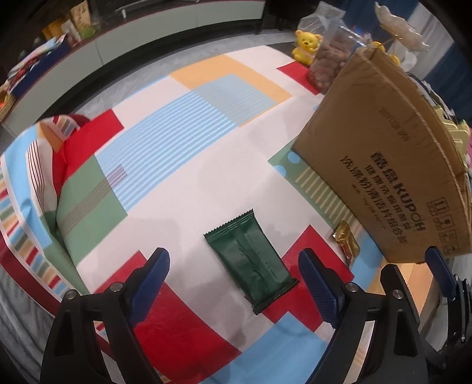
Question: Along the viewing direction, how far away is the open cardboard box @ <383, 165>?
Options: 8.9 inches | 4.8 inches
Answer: 4.8 inches

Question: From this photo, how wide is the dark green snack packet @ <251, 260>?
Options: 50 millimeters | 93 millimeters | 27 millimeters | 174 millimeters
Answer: 50 millimeters

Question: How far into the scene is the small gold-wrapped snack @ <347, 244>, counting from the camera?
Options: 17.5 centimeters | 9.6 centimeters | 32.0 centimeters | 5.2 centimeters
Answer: 17.5 centimeters

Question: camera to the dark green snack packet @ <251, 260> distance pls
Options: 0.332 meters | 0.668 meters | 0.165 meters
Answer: 0.165 meters

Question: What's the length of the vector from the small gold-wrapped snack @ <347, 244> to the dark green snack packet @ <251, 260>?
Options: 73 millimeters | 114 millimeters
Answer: 114 millimeters

